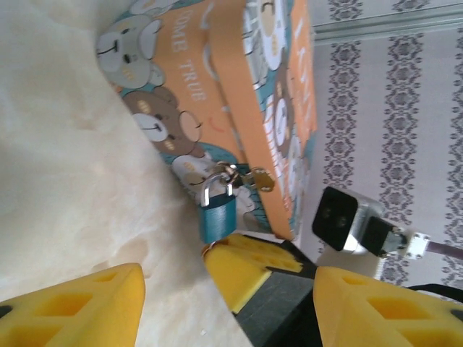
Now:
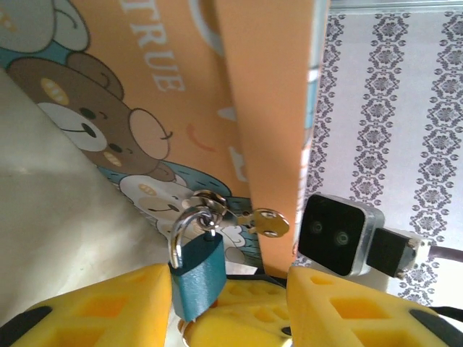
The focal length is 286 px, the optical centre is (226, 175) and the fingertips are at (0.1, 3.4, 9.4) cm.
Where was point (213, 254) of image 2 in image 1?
[228, 203]
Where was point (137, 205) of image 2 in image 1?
[182, 181]
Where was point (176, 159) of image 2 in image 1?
[204, 139]
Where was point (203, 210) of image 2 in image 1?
[223, 174]
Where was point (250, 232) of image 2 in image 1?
[253, 189]
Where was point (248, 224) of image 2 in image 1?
[250, 182]
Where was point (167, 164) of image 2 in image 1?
[199, 144]
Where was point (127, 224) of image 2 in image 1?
[175, 199]
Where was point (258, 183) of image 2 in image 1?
[250, 147]
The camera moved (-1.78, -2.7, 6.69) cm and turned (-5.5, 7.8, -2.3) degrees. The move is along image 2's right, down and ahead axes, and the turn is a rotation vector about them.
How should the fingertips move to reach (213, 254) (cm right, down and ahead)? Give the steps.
Match in image 1: (228, 203)
Lens distortion: small
Without the rotation = (228, 203) rotated by (5.5, -7.8, 2.3) degrees = (188, 175)
Parallax in y = 175 - 254 = -79 px
Pixels from centre = 175 - 175 = 0 px
Depth = (focal length * move down - pixels from centre * move ahead) / parallax = (286 * (-2.7) - 0 * 6.69) / (-79) = (-772.2 - 0) / (-79) = -772.2 / (-79) = 9.8 cm
Right of the camera = (x - centre x) * depth / focal length = (213 - 226) * 9.8 / 286 = -0.4 cm
Down from the camera = (y - centre y) * depth / focal length = (254 - 175) * 9.8 / 286 = 2.7 cm
Offset = (right, down, depth) - fingertips = (-0.4, 2.7, 9.8) - (0.1, 3.4, 9.4) = (-0.5, -0.7, 0.4) cm
If I closed now, would that point be between the fingertips? maybe
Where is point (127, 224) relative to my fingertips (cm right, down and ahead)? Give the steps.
Match in image 1: (175, 199)
Lens distortion: small
Without the rotation = (175, 199) rotated by (5.5, -7.8, 2.3) degrees = (133, 169)
Parallax in y = 169 - 224 = -55 px
Pixels from centre = 169 - 175 = -6 px
Depth = (focal length * move down - pixels from centre * move ahead) / parallax = (286 * (-2.7) - (-6) * 6.69) / (-55) = (-772.2 - (-40.14)) / (-55) = -732.06 / (-55) = 13.3 cm
Right of the camera = (x - centre x) * depth / focal length = (127 - 226) * 13.3 / 286 = -4.6 cm
Down from the camera = (y - centre y) * depth / focal length = (224 - 175) * 13.3 / 286 = 2.3 cm
Offset = (right, down, depth) - fingertips = (-4.6, 2.3, 13.3) - (0.1, 3.4, 9.4) = (-4.7, -1.1, 3.9) cm
If I closed now, would that point be between the fingertips? no
